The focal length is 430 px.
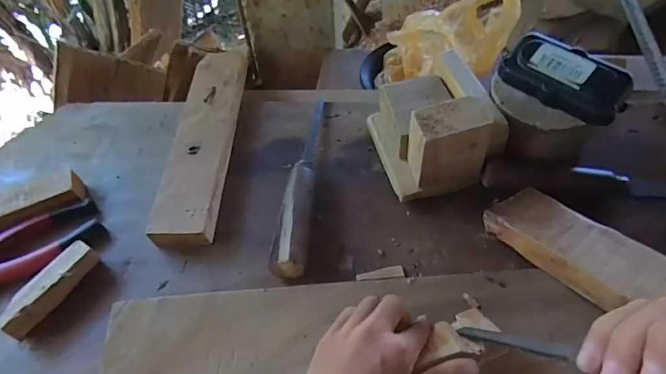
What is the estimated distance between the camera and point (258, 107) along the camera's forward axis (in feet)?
1.76

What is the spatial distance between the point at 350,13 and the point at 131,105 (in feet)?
6.38

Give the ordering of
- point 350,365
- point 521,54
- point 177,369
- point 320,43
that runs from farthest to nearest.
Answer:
point 320,43 > point 521,54 > point 177,369 > point 350,365

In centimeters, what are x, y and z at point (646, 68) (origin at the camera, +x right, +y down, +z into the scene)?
(37.1, -14.0, 50.9)

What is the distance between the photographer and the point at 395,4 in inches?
88.82

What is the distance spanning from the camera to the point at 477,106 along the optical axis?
38.0 centimetres

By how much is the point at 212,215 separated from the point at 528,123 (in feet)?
1.02

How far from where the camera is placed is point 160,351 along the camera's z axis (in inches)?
13.70

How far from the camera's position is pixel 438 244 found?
1.320 ft

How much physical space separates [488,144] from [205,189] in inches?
10.87

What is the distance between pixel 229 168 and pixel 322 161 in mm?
103

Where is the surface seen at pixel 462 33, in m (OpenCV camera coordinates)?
(0.158, -0.186, 0.523)

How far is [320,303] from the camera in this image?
1.174 feet

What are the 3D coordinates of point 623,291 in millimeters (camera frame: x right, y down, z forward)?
(211, 76, 313)

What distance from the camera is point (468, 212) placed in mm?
420

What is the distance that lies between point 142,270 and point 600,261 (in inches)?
15.66

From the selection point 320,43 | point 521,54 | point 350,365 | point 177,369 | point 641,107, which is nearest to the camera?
point 350,365

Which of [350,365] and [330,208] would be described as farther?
[330,208]

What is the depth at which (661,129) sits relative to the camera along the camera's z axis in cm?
46.4

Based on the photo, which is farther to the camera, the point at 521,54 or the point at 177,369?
the point at 521,54

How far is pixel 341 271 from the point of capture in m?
0.39

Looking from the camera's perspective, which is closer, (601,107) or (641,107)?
(601,107)

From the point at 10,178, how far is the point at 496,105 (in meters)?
0.54
